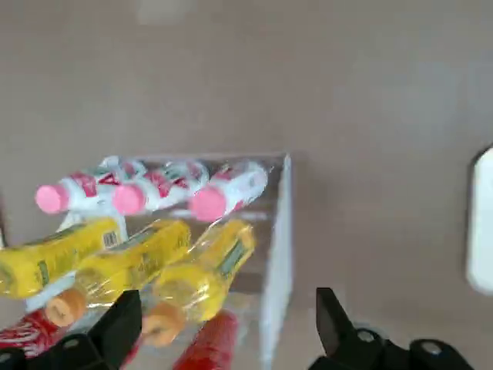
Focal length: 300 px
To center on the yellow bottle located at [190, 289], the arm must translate left.
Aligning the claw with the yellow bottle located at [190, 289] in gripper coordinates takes 4 centimeters to the left and 5 centimeters down.
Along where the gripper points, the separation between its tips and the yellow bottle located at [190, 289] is 11 centimeters.
